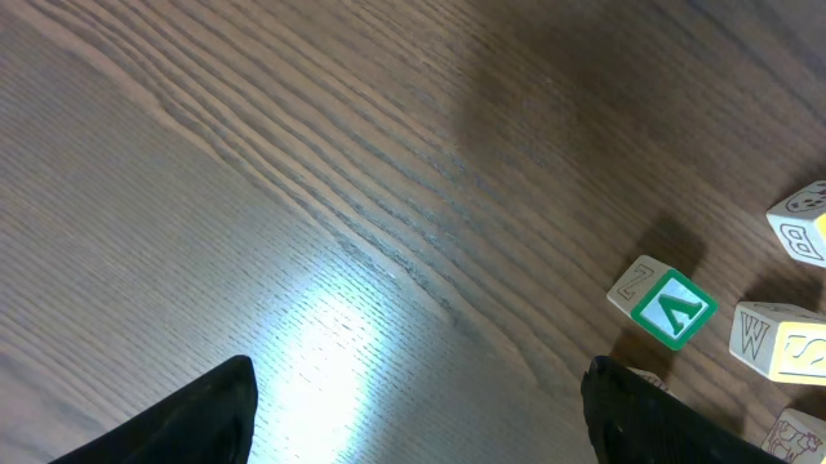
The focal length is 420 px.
How far are the tips of the gripper jaws from the green block at pixel (666, 307)?
(A) 9 centimeters (B) 15 centimeters
(B) 15 centimeters
